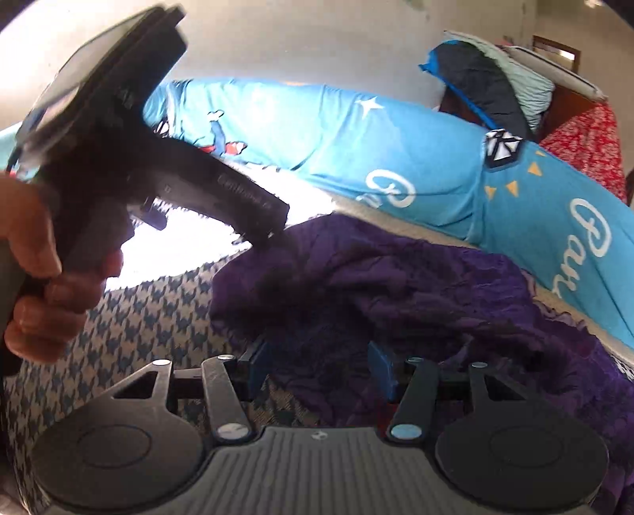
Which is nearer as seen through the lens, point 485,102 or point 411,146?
point 411,146

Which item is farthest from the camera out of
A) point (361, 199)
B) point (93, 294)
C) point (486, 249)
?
point (361, 199)

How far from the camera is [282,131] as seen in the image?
0.463 m

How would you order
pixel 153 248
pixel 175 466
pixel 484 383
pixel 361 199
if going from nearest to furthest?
pixel 175 466 → pixel 484 383 → pixel 153 248 → pixel 361 199

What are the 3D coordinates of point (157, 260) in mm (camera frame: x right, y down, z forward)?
(-176, -15, 290)

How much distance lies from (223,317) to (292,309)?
2.49 inches

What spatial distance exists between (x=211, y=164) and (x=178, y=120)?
2.027ft

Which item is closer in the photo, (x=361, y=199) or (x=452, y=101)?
(x=361, y=199)

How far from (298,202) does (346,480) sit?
0.385 m

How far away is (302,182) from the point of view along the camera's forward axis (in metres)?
0.442

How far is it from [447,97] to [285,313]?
1351mm

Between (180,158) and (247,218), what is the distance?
4.9cm

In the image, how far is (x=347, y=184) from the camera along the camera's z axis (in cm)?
43.0

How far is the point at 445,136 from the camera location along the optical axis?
341mm

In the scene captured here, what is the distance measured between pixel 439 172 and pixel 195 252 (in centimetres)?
32.2

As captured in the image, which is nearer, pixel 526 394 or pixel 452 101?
pixel 526 394

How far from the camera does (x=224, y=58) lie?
696 millimetres

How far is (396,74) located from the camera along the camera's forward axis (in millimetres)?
1079

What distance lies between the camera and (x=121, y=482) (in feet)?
0.111

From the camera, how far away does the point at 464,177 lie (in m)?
0.339

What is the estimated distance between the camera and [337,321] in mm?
220

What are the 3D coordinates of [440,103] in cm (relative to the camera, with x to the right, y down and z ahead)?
(57.9, -80.6, 114.1)

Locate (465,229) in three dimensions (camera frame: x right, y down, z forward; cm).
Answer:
(19.5, -5.9, 35.5)
